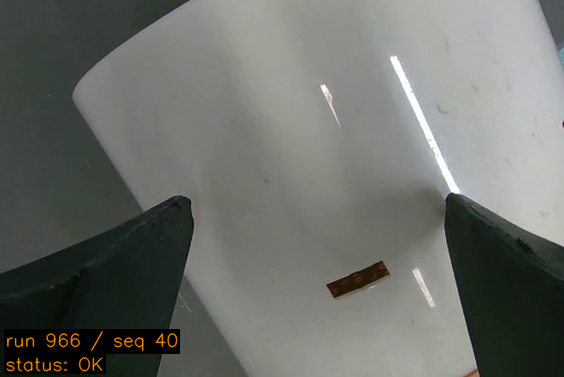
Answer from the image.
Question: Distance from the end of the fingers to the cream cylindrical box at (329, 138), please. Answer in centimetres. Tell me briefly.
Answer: Looks like 2.4 cm.

